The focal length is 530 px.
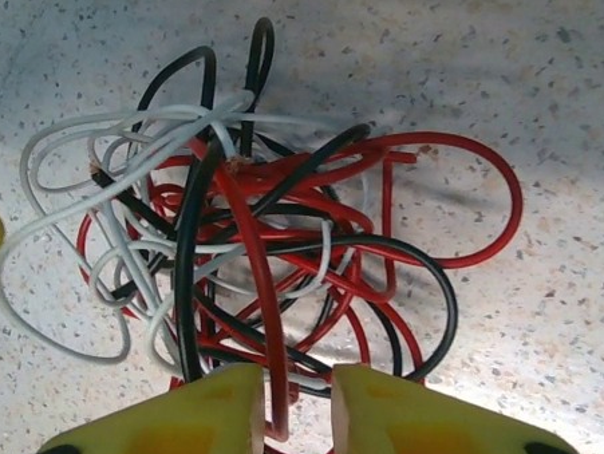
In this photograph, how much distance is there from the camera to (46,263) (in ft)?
0.778

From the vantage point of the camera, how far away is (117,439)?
67 mm

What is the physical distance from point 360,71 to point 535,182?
6.7 cm

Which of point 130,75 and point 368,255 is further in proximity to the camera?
point 130,75

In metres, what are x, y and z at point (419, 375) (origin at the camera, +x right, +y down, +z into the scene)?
(0.036, 0.045, 0.164)

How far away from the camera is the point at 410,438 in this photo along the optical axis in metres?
0.073

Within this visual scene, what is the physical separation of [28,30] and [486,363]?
0.229 meters

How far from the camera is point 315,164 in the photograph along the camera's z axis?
0.146m

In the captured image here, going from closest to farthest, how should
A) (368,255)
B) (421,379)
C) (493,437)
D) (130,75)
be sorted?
(493,437)
(421,379)
(368,255)
(130,75)

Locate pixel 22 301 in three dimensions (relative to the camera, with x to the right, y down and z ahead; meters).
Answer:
(-0.132, 0.035, 0.246)

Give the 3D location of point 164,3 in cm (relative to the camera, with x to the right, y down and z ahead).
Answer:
(-5.4, -8.7, 19.8)

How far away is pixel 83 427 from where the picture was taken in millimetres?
69

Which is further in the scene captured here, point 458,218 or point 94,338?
point 94,338

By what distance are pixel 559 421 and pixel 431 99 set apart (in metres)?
0.112

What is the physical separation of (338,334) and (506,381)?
5.9cm

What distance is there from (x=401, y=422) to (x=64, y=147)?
7.90 inches

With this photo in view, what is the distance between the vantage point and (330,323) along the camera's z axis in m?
0.189

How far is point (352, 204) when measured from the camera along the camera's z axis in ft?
0.609

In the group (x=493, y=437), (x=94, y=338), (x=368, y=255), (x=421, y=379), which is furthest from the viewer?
(x=94, y=338)

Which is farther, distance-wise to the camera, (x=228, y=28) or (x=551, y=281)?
(x=228, y=28)

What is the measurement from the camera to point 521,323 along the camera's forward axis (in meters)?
0.173

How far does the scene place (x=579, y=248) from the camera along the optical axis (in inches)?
6.46
